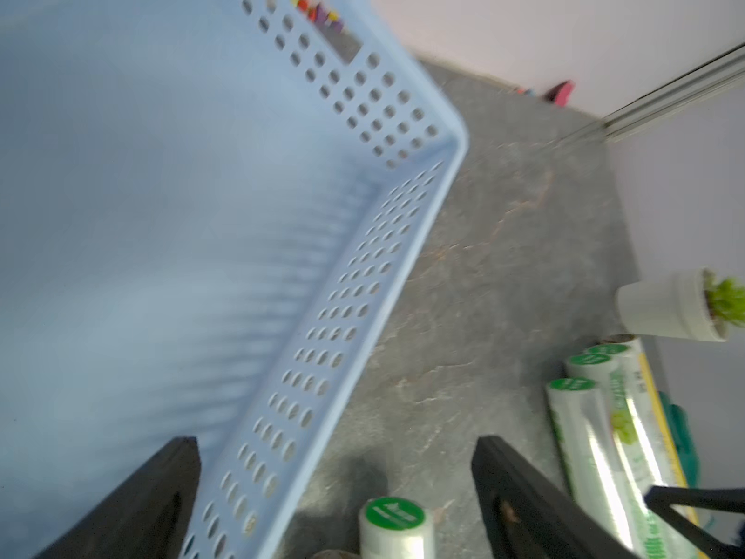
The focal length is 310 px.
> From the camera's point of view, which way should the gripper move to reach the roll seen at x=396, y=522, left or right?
Right.
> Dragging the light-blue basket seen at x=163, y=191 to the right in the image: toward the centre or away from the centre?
Toward the centre.
